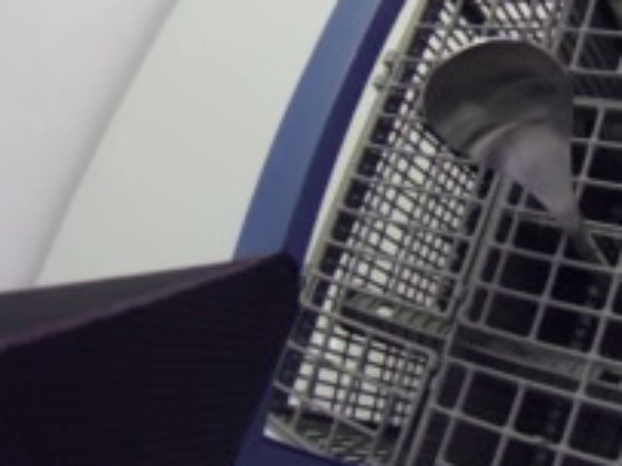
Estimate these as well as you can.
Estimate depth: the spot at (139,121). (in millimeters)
647 mm
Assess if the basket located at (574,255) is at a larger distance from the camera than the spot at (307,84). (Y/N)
Y
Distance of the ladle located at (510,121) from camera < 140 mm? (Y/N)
N
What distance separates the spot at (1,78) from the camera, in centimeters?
61.5 cm
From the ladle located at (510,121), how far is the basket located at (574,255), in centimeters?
6.1 cm
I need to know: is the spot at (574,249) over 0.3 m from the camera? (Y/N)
N
